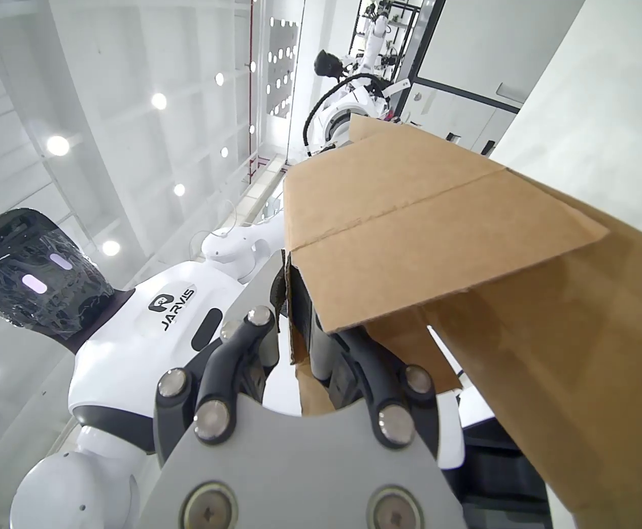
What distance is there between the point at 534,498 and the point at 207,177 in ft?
22.283

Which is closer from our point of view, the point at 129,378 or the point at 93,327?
the point at 129,378

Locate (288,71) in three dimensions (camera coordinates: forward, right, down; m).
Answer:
(5.886, -0.851, -4.898)

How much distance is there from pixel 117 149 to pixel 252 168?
3.547m

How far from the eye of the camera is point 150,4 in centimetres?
344.1

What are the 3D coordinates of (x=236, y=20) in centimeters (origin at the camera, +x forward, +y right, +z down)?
(500.6, -192.0, -554.5)

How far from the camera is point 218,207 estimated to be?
6.170 metres

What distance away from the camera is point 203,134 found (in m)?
5.343

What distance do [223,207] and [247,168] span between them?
1.489 meters

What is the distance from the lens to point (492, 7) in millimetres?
558

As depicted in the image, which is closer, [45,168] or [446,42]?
[446,42]

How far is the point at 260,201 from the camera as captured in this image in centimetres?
655.3

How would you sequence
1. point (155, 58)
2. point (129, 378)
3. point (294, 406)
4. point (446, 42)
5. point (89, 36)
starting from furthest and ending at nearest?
1. point (155, 58)
2. point (89, 36)
3. point (446, 42)
4. point (294, 406)
5. point (129, 378)

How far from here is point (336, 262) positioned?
0.326 feet

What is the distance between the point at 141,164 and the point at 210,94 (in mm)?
2343

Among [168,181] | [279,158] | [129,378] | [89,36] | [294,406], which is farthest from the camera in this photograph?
[279,158]

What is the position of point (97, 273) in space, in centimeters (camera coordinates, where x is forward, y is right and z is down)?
(40.9, -39.9, 1.8)

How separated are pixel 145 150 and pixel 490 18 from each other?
5.363 metres

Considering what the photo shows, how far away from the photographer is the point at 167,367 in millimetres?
305

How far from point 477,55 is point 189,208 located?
6.140 metres

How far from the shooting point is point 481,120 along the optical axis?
77.2 cm

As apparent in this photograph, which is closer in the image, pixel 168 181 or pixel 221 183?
pixel 168 181

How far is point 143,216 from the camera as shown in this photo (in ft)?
14.885
